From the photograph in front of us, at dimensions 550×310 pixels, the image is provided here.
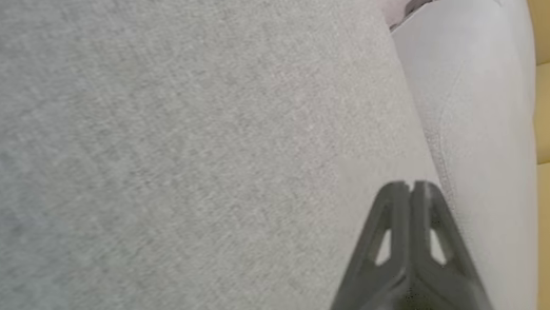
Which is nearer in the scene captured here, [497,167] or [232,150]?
[232,150]

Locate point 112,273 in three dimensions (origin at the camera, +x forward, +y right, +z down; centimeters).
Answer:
(15.4, -4.3, 3.2)

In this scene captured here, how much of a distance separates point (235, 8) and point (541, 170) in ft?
5.169

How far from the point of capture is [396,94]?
37.7 centimetres

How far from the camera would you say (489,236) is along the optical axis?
66.5 centimetres

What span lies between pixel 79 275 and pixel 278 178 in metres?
0.091

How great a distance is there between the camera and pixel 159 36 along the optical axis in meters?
0.184

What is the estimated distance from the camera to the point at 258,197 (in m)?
0.208

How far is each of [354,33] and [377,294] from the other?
0.272 meters

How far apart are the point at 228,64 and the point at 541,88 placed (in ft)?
7.601

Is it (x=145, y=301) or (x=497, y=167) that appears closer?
(x=145, y=301)

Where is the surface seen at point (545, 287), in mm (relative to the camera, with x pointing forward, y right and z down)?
(1039, 590, 297)

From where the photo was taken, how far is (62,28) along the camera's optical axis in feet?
0.514

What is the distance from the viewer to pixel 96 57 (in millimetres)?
163

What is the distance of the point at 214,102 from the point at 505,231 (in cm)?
66.0

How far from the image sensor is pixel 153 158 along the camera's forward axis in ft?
0.564

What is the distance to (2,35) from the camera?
14.3 centimetres

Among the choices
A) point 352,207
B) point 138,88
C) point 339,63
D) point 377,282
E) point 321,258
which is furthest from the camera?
point 339,63

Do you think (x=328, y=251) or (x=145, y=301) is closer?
(x=145, y=301)

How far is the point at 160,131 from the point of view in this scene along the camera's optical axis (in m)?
0.176

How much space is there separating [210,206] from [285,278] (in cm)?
4.8

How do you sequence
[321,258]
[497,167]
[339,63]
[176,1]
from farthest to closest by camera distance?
[497,167], [339,63], [321,258], [176,1]

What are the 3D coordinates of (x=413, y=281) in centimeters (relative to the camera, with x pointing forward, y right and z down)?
(7.6, 2.1, 1.9)
